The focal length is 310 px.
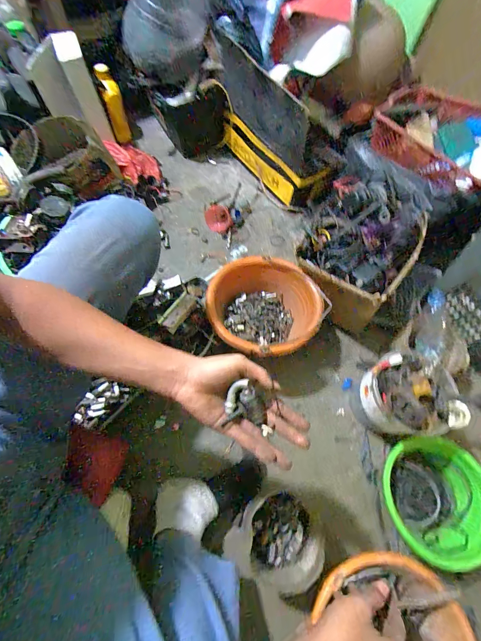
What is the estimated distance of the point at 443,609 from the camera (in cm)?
53.5

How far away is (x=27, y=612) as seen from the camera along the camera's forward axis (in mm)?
367

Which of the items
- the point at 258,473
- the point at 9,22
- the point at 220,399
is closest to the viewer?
the point at 220,399

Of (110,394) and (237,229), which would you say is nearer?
(110,394)

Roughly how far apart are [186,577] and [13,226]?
0.797 metres

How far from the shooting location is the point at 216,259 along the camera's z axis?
0.921m

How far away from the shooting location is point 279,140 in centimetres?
92.2

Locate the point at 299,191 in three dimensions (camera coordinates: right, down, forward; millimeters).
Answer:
(188, -410, 968)

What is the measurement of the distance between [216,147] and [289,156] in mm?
267

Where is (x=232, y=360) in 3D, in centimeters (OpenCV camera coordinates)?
(-1.0, 5.0, 39.3)

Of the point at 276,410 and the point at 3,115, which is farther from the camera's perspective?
the point at 3,115

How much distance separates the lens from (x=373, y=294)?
0.648 m

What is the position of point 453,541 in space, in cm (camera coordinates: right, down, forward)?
(42.9, 44.5, 64.5)

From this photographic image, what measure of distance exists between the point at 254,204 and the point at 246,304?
0.446 metres

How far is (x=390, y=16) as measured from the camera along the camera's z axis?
2.395 feet

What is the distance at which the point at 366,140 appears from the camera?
820 millimetres

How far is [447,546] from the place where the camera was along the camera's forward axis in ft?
2.113

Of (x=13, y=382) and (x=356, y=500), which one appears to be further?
(x=356, y=500)

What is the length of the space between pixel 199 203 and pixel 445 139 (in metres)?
0.720

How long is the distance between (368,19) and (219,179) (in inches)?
21.93

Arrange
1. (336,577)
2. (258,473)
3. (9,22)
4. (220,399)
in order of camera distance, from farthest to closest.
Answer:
(9,22) > (258,473) > (336,577) > (220,399)

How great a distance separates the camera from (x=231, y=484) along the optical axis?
686 millimetres

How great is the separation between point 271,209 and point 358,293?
511 millimetres
